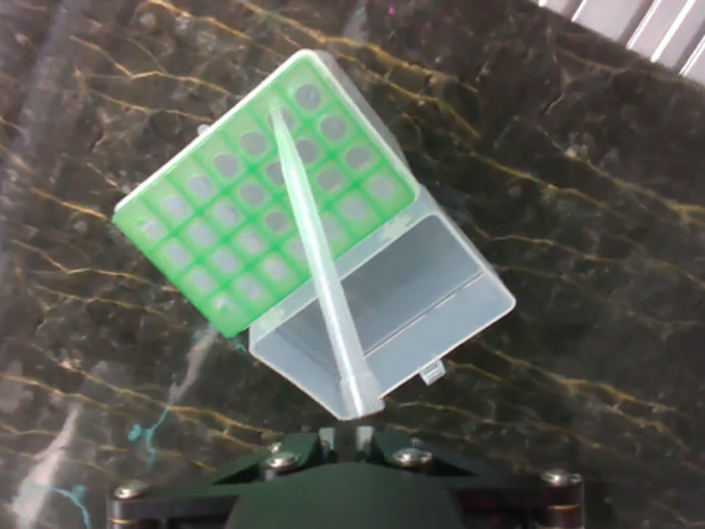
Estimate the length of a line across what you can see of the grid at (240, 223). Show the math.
True span: about 12.3 cm
Opposite edges: (172, 281), (365, 118)
Span in the image = sqrt((365 - 172)^2 + (281 - 118)^2) = 253 px
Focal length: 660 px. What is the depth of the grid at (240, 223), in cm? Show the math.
Depth = focal length * true span / span in the image = 660 * 12.3 / 253 = 32.1 cm
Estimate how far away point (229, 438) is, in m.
0.513
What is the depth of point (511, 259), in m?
0.460
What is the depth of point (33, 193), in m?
0.450
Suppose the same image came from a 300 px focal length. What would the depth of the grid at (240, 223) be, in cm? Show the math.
Depth = focal length * true span / span in the image = 300 * 12.3 / 253 = 14.6 cm
